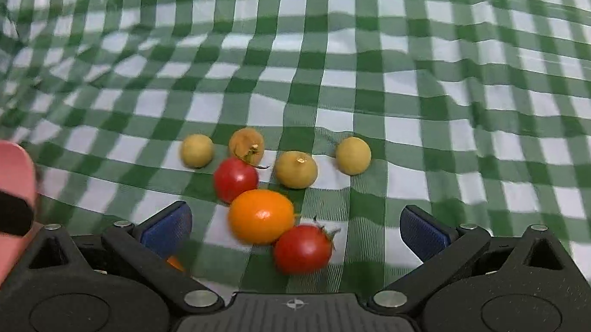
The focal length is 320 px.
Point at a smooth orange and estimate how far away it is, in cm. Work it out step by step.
Pixel: (260, 215)
Endpoints: (261, 189), (261, 244)
Apparent span = 244 - 189 = 55 px
Physical span ≈ 3.4 cm
Depth = focal length × physical span / apparent span = 320 × 3.4 / 55 = 19.8 cm
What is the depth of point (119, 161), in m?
0.25
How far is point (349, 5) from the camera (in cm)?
36.0
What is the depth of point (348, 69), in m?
0.32
